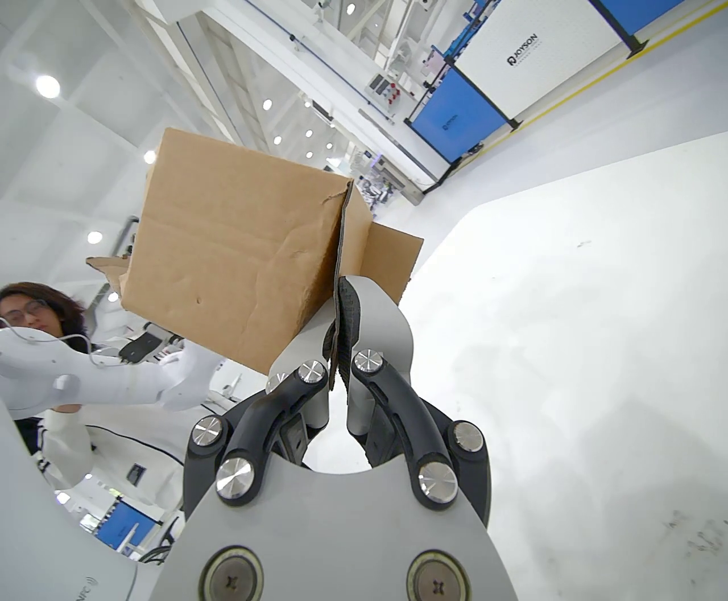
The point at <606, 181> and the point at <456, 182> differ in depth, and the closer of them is the point at <606, 181>.
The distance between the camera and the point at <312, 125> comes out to 220.6 inches.
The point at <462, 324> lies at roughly 14.8 inches from the camera.
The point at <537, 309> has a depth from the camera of 11.0 inches.
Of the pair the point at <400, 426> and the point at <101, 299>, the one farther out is the point at <101, 299>.
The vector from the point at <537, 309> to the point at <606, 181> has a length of 7.6 inches.
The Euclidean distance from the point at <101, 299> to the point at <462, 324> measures 248.5 inches.
